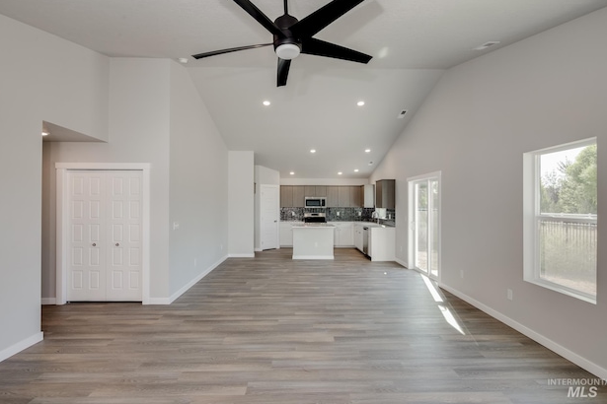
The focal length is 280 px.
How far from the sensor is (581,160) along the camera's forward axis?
2.70m

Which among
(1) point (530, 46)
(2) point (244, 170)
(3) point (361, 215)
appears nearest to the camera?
(1) point (530, 46)

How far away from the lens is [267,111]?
590 centimetres

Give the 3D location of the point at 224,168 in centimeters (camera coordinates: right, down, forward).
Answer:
(-207, -89, 734)

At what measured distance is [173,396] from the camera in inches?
84.2

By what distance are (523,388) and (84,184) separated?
5741 millimetres

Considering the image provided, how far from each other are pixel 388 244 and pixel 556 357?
4586 mm

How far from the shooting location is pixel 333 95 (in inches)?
212

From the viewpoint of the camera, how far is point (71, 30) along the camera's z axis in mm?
3229

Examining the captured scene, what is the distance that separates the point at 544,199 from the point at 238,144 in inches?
248

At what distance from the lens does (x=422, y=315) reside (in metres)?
3.66

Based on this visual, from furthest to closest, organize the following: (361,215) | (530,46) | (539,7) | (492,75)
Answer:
(361,215)
(492,75)
(530,46)
(539,7)

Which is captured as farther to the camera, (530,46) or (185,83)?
(185,83)

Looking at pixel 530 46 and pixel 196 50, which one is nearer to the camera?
pixel 530 46

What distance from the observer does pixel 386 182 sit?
277 inches

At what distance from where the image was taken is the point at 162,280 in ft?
13.6

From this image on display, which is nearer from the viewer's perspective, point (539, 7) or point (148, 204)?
point (539, 7)

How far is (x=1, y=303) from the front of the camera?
8.82ft

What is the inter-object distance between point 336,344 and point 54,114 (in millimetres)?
4152

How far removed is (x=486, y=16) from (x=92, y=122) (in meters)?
4.91

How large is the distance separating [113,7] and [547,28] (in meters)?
4.44

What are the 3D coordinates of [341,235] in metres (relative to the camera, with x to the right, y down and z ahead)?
(1.37, 1.17, 9.79)

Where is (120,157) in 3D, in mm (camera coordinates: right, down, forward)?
(-2700, -662, 4136)
